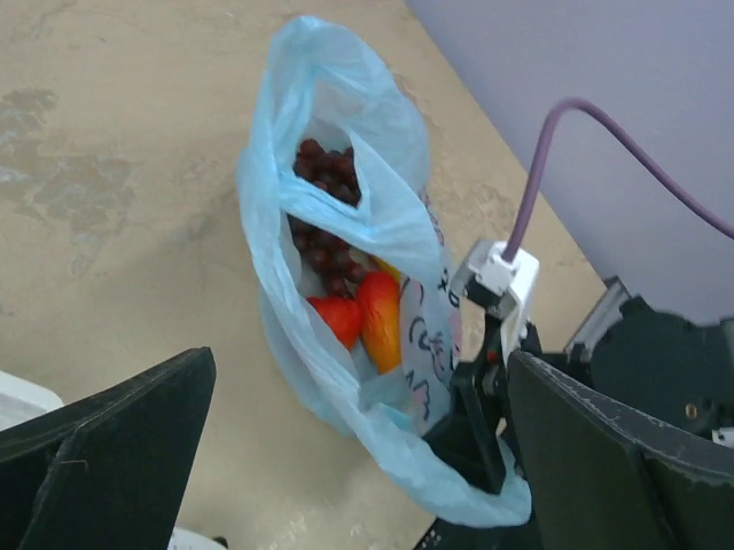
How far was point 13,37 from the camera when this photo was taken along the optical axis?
436 millimetres

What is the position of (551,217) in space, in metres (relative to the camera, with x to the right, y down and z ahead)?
(0.273, -0.085, 0.718)

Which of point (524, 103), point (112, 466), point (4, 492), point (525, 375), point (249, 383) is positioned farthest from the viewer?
point (524, 103)

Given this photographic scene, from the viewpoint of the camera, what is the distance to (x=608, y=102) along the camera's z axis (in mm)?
624

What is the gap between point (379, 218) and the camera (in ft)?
0.952

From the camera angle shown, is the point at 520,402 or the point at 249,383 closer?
the point at 520,402

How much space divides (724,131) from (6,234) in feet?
2.385

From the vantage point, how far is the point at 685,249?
0.649 m

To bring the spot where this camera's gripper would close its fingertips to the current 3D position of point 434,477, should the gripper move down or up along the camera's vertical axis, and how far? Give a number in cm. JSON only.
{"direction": "down", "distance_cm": 9.7}

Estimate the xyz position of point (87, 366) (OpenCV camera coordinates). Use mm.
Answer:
(-211, 69, 378)

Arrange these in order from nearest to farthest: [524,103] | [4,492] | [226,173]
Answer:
[4,492]
[226,173]
[524,103]

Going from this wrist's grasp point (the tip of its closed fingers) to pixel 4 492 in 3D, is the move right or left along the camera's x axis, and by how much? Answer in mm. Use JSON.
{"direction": "left", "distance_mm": 46}

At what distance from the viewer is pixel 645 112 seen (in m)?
0.602

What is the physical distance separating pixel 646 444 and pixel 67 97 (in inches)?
20.09

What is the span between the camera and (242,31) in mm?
560

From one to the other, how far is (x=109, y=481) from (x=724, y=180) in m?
0.704

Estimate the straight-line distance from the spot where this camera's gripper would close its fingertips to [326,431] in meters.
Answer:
0.324

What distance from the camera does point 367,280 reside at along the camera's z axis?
1.608 ft

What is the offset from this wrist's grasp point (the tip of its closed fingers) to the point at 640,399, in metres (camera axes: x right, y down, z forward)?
(0.128, 0.031, 0.070)

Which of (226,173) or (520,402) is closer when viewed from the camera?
(520,402)

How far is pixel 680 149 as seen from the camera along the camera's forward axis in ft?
1.954

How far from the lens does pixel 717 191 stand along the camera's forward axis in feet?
1.938

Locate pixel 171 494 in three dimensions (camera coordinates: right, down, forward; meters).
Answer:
(-0.047, 0.053, 0.119)

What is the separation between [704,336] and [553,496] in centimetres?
15.5

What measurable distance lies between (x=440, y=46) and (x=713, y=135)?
39.0 centimetres

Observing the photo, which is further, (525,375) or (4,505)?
(525,375)

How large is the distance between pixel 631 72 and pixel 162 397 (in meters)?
0.665
